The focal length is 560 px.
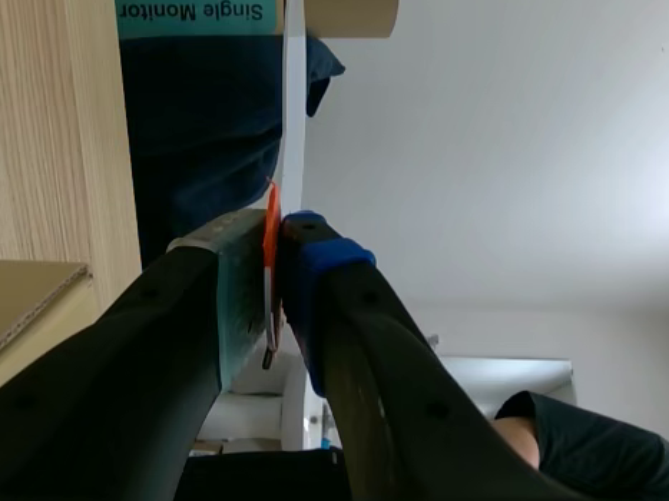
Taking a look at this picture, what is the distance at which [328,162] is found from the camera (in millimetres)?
1561

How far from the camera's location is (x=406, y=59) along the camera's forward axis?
46.44 inches

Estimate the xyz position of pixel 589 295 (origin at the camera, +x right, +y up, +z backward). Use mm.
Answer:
(1035, -182, -2288)

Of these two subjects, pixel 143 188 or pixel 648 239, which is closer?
pixel 143 188

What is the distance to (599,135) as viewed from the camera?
137.0 centimetres

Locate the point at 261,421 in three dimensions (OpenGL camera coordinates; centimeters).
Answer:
(-29.8, -69.4, -231.8)

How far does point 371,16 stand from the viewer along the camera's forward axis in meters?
0.49

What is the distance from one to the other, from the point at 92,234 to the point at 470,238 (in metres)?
1.68

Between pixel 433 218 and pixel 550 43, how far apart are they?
780 mm

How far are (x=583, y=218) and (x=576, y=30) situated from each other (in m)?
0.80

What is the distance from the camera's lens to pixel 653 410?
234.1 centimetres

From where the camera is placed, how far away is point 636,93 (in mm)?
1227

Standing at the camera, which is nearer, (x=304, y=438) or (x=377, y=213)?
(x=377, y=213)

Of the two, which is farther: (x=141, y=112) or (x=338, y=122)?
(x=338, y=122)

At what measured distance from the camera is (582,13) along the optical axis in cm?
104.1

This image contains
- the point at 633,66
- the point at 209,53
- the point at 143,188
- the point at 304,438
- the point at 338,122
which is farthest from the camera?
the point at 304,438

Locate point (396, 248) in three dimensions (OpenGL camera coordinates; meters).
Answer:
(0.222, 0.010, -2.039)

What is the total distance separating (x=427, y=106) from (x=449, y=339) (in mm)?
1478

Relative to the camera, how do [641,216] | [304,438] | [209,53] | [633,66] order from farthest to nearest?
1. [304,438]
2. [641,216]
3. [633,66]
4. [209,53]

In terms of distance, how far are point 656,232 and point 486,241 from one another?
53.3 centimetres

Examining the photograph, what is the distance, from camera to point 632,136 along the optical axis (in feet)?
4.48

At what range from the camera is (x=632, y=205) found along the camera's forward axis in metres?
1.66

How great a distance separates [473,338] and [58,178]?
94.45 inches
